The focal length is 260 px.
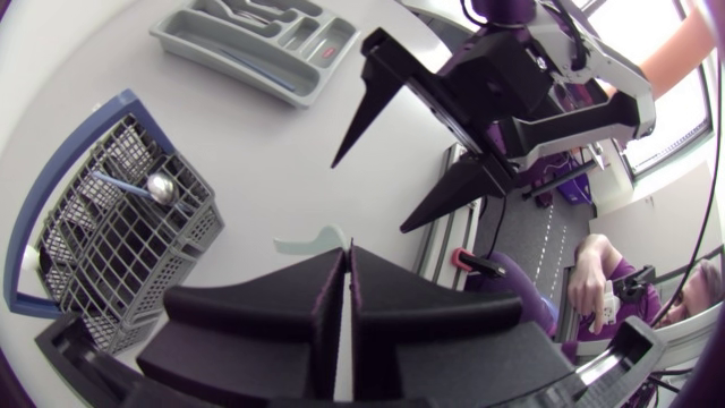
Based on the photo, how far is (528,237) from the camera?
62.96 inches

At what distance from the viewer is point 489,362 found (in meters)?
0.03

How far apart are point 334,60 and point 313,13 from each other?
6.97 inches

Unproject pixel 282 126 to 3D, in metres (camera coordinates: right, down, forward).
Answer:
(-0.108, -0.091, 0.383)

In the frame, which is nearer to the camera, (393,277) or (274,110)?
(393,277)

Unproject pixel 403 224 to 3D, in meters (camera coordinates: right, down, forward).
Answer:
(0.039, 0.030, 0.189)

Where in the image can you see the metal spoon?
(159, 186)

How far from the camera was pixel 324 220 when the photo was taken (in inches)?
13.93

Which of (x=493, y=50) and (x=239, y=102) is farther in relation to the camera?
(x=239, y=102)

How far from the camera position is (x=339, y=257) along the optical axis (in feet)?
0.31

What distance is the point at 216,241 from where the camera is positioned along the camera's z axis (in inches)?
11.45

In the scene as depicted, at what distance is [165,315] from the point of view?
230mm

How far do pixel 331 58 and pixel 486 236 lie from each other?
1422mm

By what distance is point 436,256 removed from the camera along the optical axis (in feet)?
1.16

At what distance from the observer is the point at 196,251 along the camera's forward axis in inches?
9.79

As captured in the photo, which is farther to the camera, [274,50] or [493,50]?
[274,50]

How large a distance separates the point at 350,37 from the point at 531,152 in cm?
41.2

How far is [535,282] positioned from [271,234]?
2009 millimetres
